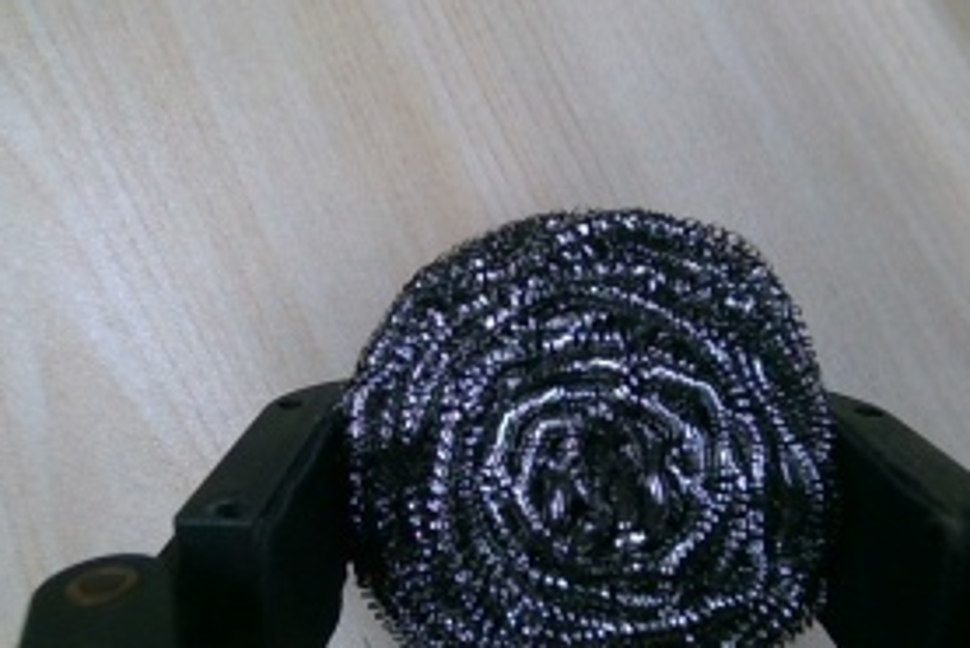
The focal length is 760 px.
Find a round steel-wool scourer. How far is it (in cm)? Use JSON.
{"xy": [590, 404], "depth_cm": 6.7}
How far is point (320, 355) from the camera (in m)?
0.119
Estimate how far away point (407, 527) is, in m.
0.070
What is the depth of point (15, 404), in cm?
11.8
